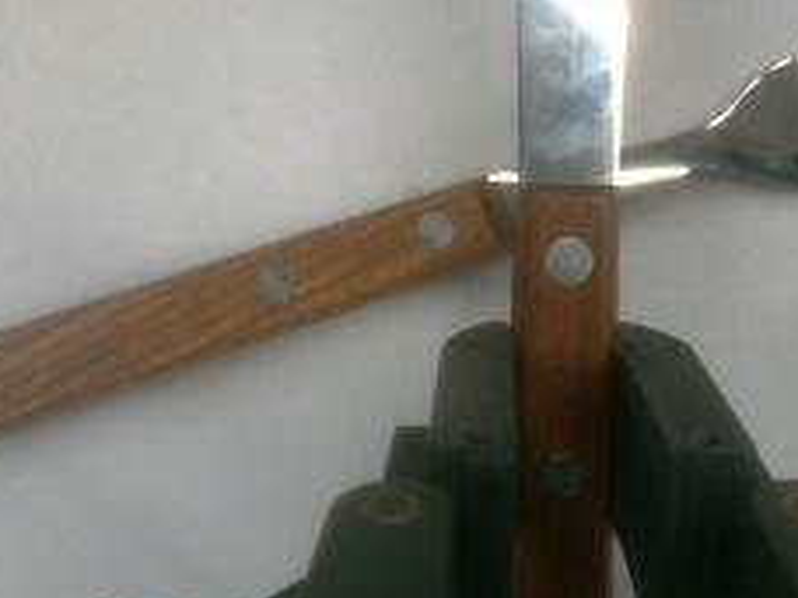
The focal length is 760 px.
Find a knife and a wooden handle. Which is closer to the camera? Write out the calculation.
Knife: at (579, 236), depth ≈ 8.8 cm
Wooden handle: at (15, 375), depth ≈ 12.1 cm
Depths: 8.8 < 12.1
Closer: knife
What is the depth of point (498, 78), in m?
0.13
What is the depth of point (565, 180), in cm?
8.9
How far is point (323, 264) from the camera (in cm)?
12.1
